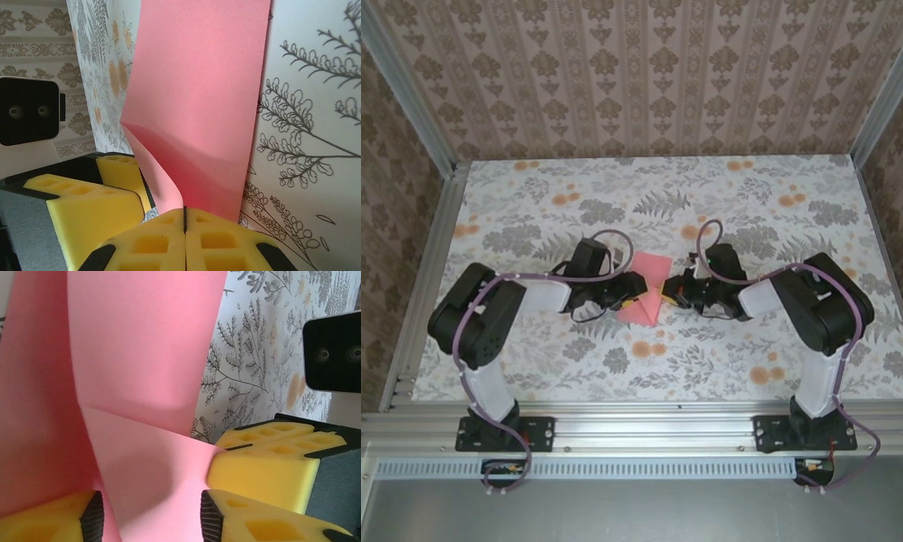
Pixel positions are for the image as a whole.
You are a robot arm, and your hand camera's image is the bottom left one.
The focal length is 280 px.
* **the paper at pixel (152, 464) separation from fingertips:** 2.0 centimeters
